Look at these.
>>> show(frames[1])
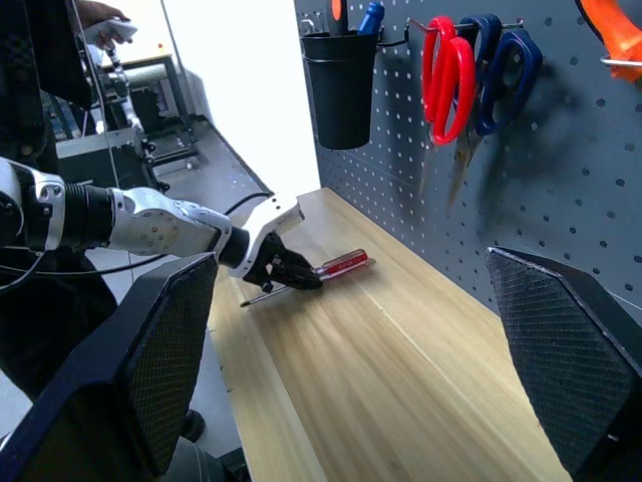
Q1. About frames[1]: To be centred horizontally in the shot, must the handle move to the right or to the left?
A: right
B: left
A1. B: left

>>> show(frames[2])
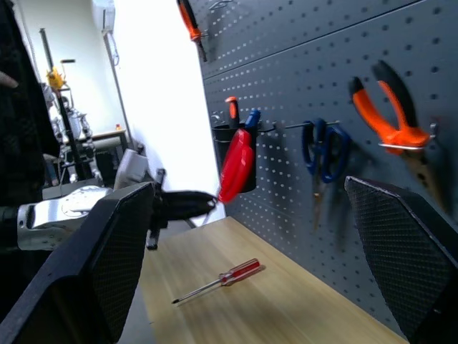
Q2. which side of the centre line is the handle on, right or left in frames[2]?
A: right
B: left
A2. A: right

